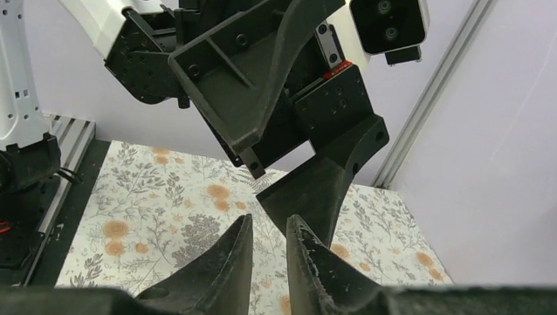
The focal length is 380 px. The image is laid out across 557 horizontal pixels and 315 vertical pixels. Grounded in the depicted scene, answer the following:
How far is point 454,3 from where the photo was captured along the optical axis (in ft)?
2.615

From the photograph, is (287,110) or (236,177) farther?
(236,177)

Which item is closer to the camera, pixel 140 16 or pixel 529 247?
pixel 140 16

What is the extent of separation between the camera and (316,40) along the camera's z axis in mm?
238

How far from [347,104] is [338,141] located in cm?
2.5

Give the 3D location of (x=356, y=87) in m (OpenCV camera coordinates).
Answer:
(0.051, -0.045, 0.250)

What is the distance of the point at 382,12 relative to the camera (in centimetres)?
24.6

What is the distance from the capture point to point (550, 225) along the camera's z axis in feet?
1.963

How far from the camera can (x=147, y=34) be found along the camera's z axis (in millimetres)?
304

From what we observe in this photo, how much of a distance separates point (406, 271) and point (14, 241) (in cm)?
66.7

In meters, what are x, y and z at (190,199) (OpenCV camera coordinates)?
(-0.167, 0.080, 0.713)

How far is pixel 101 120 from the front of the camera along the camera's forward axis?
82.3cm

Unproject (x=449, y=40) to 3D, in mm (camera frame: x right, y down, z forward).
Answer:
(373, -255, 842)

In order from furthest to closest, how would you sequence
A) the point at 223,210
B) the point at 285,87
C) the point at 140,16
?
the point at 223,210 → the point at 140,16 → the point at 285,87

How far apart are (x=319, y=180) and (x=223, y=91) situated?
8.5cm

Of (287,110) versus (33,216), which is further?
(33,216)

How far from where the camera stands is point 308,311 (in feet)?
0.230

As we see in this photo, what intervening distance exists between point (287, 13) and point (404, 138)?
82.7cm

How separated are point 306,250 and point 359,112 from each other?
174 millimetres

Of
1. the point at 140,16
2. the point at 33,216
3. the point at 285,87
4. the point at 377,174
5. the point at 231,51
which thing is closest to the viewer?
the point at 231,51

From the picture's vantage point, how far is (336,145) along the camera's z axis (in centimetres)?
25.2

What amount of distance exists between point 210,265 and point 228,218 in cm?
62.0

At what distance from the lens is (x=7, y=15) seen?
40.3 cm
